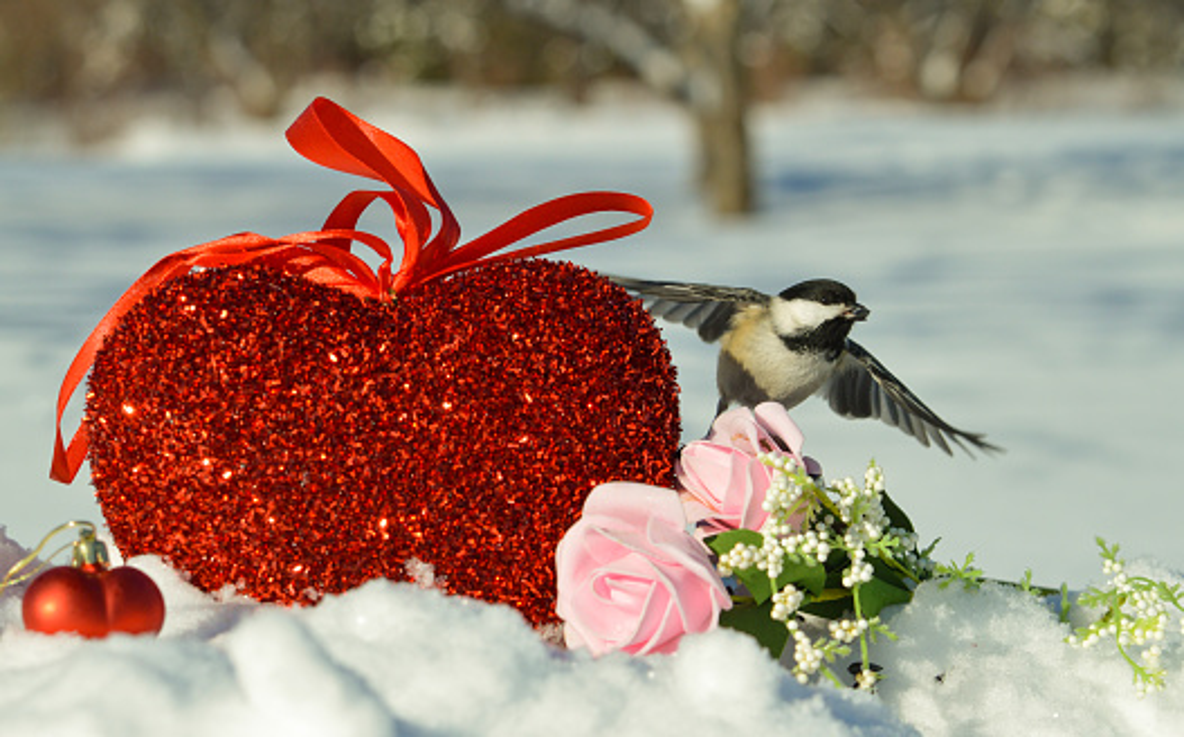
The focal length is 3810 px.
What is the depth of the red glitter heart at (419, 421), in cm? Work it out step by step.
Edge pixels: (89, 432), (681, 432)
True span: about 17.6 cm
Span in the image = 681 - 89 = 592 px
Depth = focal length * true span / span in the image = 3810 * 17.6 / 592 = 113.3 cm
